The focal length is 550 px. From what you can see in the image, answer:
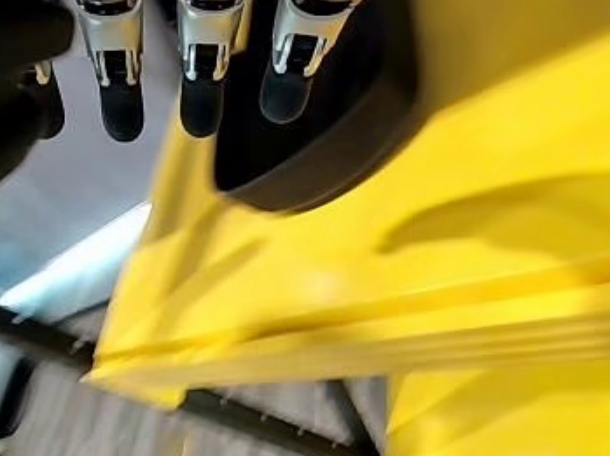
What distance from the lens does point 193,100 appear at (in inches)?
7.27

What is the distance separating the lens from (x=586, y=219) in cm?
22.7

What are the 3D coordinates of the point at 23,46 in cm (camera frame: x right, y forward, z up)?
(-2.9, 5.2, 1.9)

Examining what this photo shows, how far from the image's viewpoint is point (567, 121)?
0.818 feet

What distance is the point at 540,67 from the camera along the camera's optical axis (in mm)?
268

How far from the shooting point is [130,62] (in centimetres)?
16.3

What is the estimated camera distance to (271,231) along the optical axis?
1.215ft

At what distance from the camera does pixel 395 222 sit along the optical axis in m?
0.291

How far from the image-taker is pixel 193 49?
0.163 m

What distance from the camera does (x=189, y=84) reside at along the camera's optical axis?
179mm
